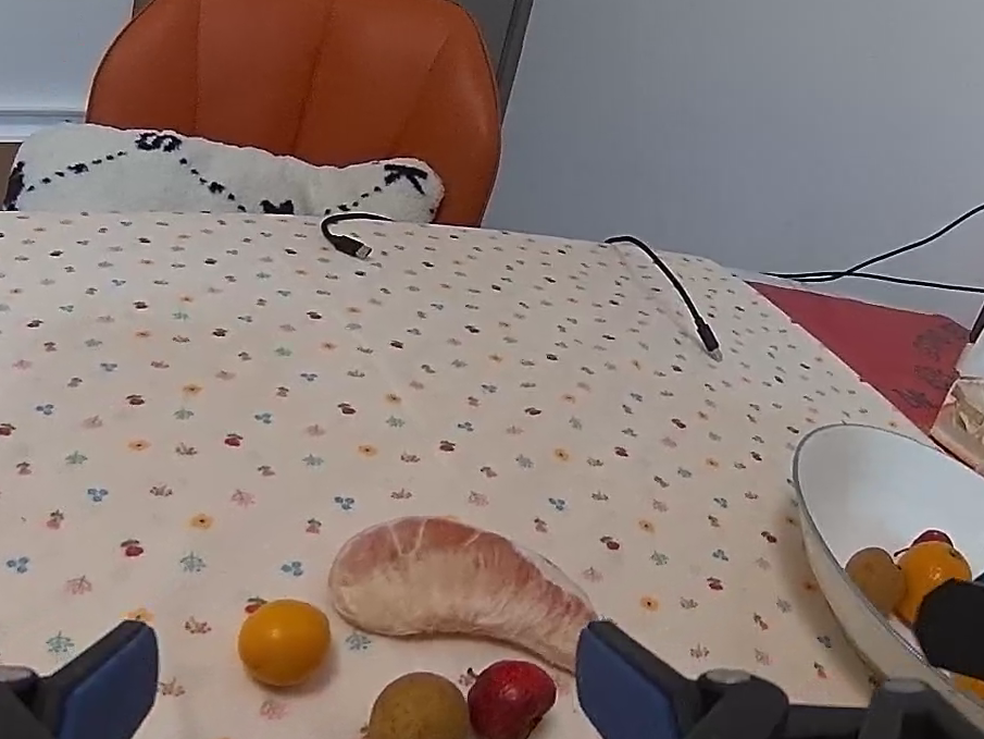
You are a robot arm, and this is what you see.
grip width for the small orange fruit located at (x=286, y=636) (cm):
2.5
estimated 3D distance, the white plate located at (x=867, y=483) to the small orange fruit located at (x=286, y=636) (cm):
29.7
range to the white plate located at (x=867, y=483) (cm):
34.2
